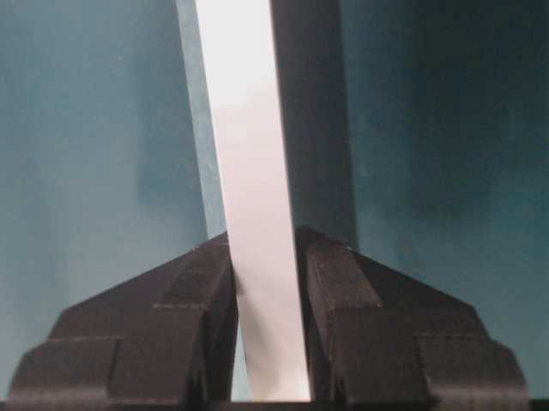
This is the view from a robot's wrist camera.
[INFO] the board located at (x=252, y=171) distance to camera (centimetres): 11.5
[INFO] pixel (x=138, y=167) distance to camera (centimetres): 17.1
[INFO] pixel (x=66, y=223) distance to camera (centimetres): 17.7
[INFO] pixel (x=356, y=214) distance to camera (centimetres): 18.1
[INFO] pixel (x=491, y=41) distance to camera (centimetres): 16.2
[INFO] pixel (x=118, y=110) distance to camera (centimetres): 16.6
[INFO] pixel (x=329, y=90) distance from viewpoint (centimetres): 16.7
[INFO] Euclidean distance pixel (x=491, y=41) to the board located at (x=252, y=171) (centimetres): 9.3
